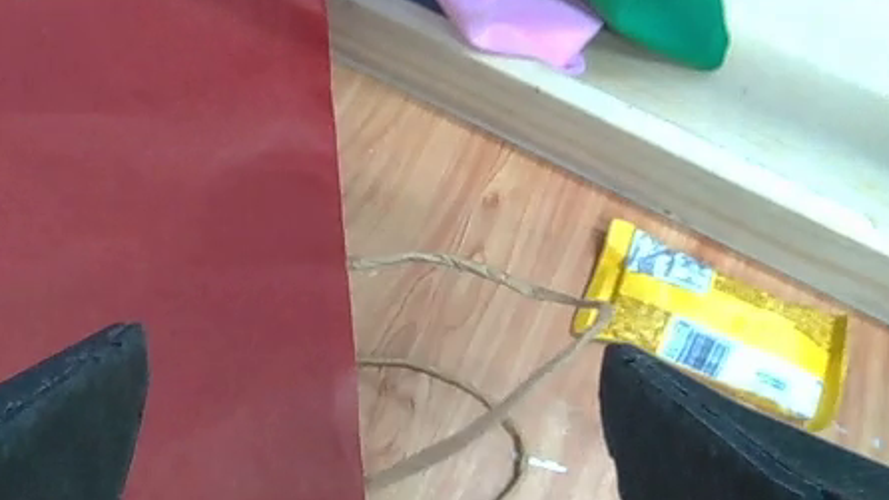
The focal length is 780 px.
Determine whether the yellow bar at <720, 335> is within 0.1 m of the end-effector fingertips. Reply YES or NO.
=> NO
